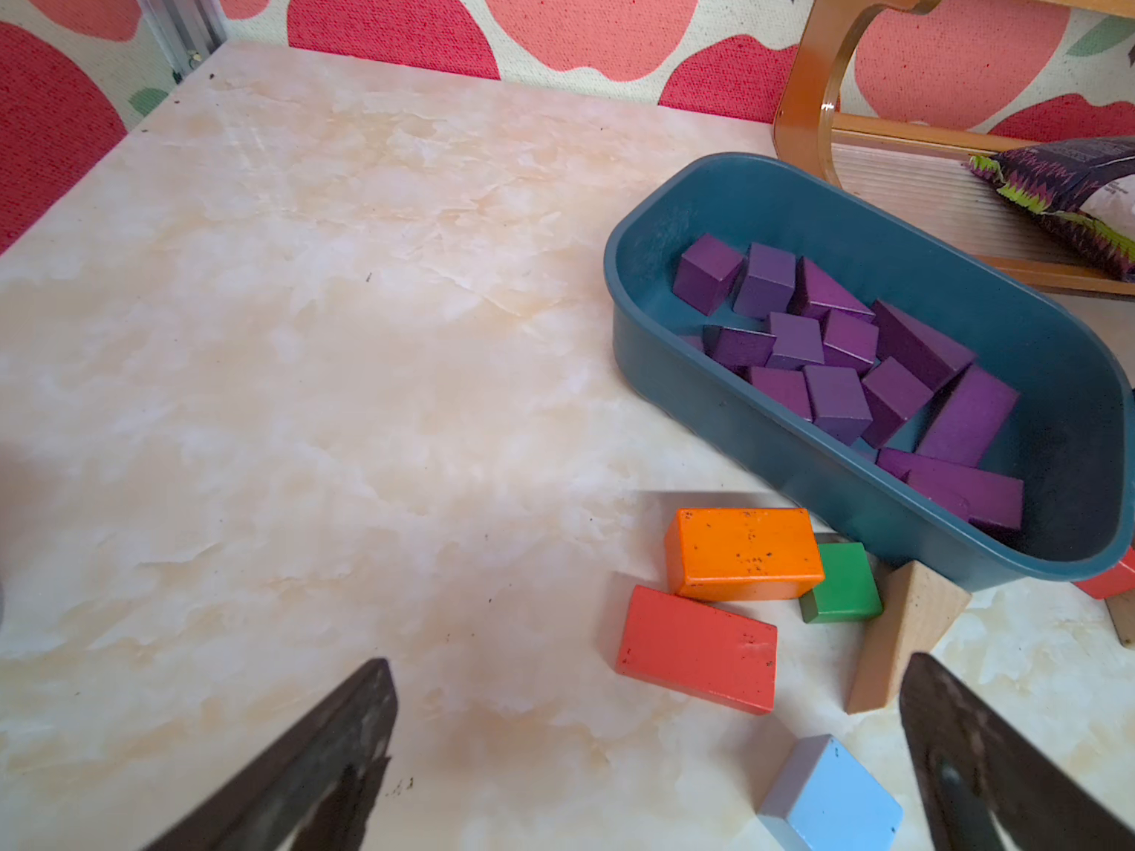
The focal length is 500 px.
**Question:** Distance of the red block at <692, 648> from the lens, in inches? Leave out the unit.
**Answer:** 7.5

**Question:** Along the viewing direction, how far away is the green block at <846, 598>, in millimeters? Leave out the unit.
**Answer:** 211

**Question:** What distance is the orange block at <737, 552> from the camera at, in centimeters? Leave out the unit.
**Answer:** 20.3

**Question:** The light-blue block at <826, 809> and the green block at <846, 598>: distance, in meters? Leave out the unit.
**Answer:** 0.073

